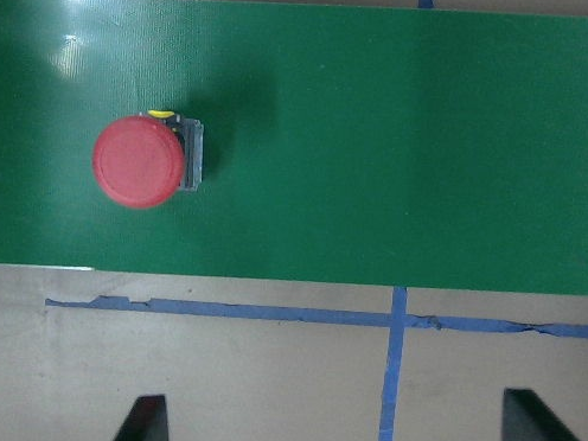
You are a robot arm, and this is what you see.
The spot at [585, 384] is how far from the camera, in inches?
15.8 inches.
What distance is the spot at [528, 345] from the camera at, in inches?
15.6 inches.
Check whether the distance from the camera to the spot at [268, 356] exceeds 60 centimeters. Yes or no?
No.
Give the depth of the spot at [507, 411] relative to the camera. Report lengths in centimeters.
14.2 centimeters.
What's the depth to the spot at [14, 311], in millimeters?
397 millimeters.
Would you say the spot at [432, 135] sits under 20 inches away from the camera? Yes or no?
Yes.
